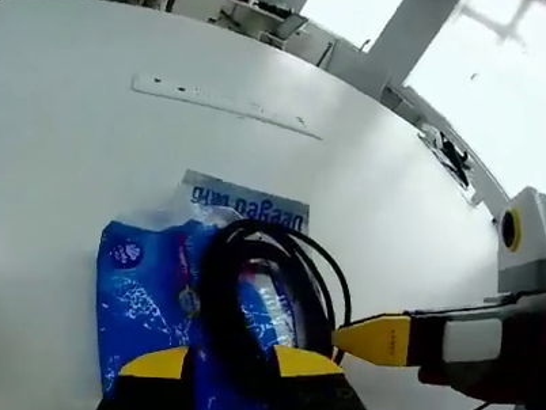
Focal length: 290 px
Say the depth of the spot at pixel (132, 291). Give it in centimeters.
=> 12.0 cm
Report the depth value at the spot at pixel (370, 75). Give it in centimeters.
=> 154.9 cm
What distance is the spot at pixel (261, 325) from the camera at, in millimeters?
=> 151 mm
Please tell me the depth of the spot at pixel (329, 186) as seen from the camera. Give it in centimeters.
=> 34.4 cm
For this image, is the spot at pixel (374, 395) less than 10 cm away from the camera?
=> no
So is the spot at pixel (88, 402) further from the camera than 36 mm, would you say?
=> yes
